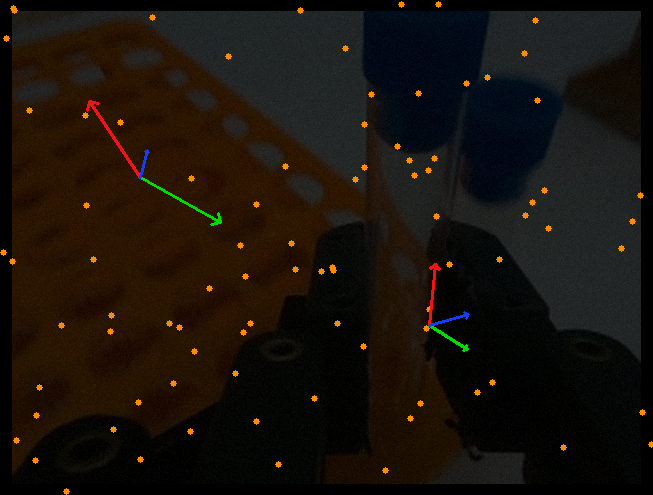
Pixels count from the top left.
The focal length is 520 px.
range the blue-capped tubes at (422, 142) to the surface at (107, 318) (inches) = 4
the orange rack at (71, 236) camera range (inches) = 6
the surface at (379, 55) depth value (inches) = 2
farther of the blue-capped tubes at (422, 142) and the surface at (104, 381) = surface at (104, 381)
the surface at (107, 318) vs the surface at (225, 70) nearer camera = surface at (107, 318)
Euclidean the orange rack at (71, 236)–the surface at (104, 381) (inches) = 2
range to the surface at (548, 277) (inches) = 8
